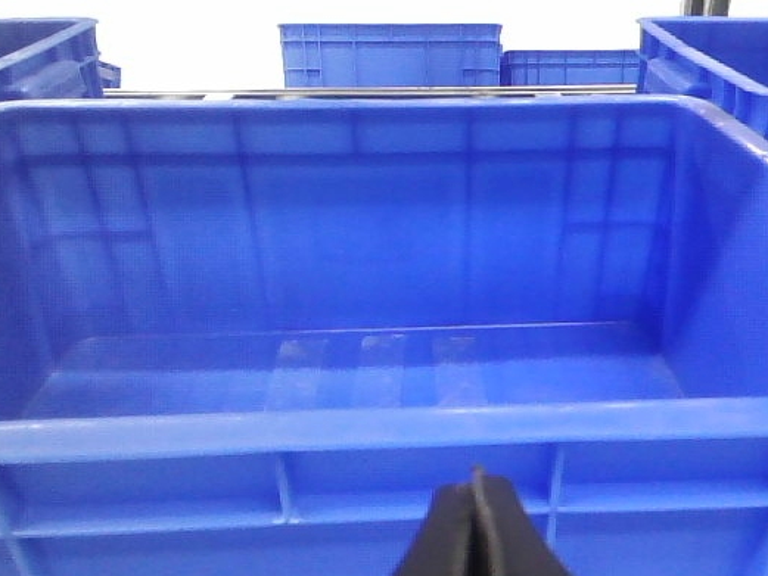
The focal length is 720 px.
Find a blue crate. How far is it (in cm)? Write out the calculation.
Pixel: (325, 55)
Edge pixels: (283, 55), (498, 55)
Apparent size = 498 - 283 = 215 px
Physical size ~ 31.1 cm
Depth = focal length * physical size / apparent size = 720 * 31.1 / 215 = 104.1 cm
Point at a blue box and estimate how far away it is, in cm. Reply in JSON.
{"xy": [43, 58], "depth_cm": 53.4}
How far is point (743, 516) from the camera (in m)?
0.195
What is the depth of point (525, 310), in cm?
47.8
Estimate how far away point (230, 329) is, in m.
0.473
